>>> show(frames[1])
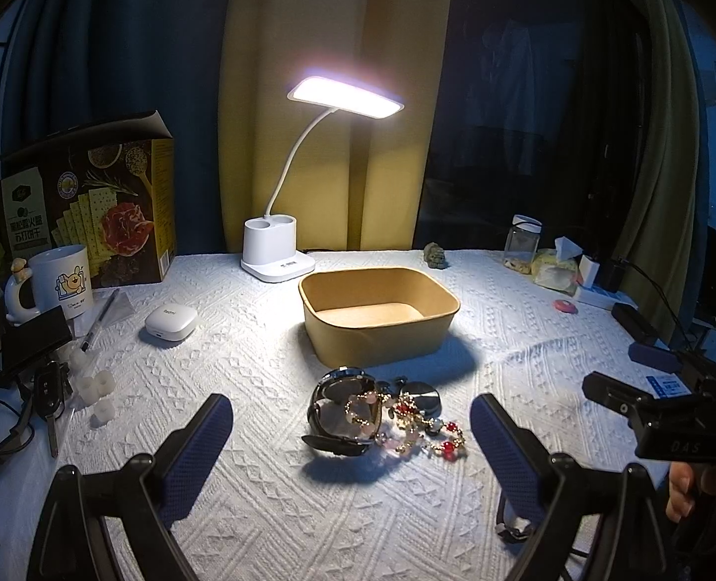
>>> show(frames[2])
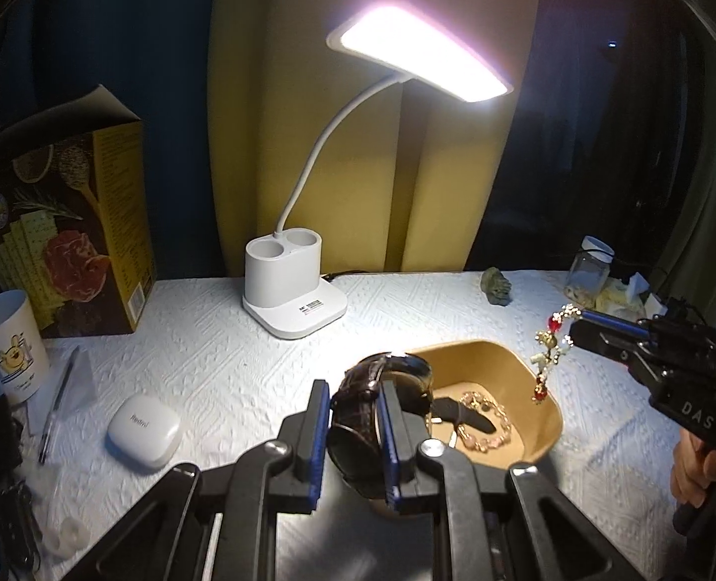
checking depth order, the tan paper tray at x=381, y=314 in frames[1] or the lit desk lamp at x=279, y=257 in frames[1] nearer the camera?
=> The tan paper tray
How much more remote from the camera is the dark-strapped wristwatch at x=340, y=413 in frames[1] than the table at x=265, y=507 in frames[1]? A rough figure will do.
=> Approx. 0.05 m
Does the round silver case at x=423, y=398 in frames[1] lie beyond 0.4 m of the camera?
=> No
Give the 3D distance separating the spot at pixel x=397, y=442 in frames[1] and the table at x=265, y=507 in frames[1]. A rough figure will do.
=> Approx. 0.11 m
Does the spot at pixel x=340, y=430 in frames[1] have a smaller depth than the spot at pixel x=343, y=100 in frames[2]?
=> Yes
